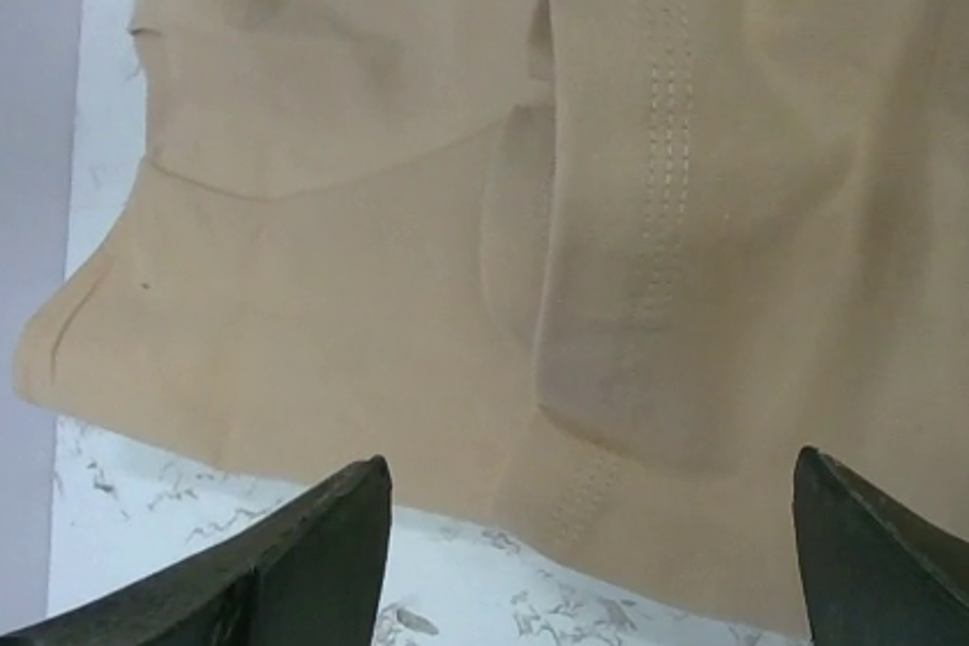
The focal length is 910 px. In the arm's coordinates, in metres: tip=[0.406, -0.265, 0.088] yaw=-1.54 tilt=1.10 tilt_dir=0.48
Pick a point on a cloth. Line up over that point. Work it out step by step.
Cloth: at (854, 58)
Going straight down, the gripper lands at: (777, 460)
Offset right in the picture: about 0.023 m
Offset up in the picture: about 0.081 m
Picture right, in the arm's axes = (cos(yaw), sin(yaw)) = (cos(-1.54), sin(-1.54)) = (0.031, -1.000)
Picture up, in the arm's axes = (-sin(yaw), cos(yaw)) = (1.000, 0.031)
Move = offset right * picture right + offset up * picture up = 0.023 * (0.031, -1.000) + 0.081 * (1.000, 0.031) = (0.082, -0.020) m
New position = tip + move = (0.406, -0.265) + (0.082, -0.020) = (0.488, -0.285) m
Distance to move = sqrt(0.082^2 + (-0.020)^2) = 0.084 m
Lined up already (within 0.02 m)? 0.084 >= 0.02, so no
